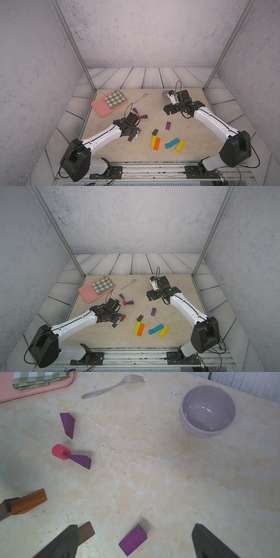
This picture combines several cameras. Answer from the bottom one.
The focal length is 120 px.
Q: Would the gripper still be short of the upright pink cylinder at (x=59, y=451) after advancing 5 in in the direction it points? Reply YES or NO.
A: YES
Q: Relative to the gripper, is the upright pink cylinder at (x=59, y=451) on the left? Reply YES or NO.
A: YES
